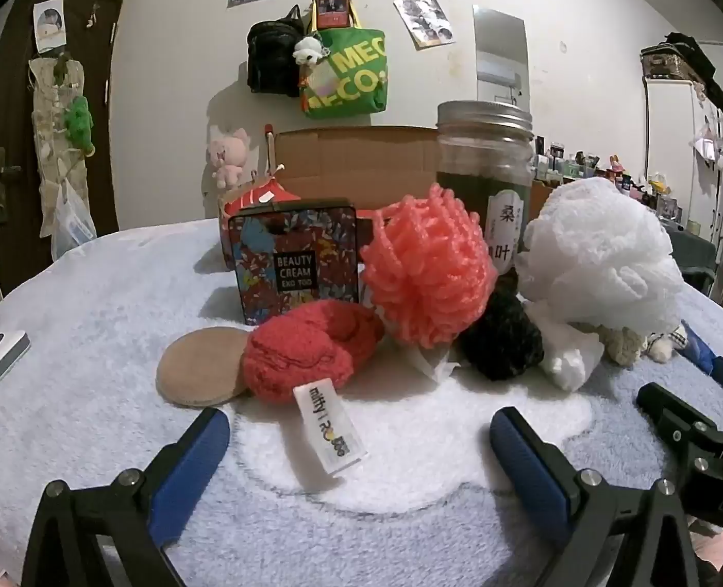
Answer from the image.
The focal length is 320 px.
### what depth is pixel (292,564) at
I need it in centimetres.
It's 6 cm away.

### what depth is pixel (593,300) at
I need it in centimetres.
It's 11 cm away.

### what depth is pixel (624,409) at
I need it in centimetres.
It's 10 cm away.

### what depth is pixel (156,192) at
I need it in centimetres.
It's 122 cm away.

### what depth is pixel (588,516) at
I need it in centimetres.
It's 4 cm away.

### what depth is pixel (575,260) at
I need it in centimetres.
It's 11 cm away.

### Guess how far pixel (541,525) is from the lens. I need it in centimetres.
6 cm, roughly.

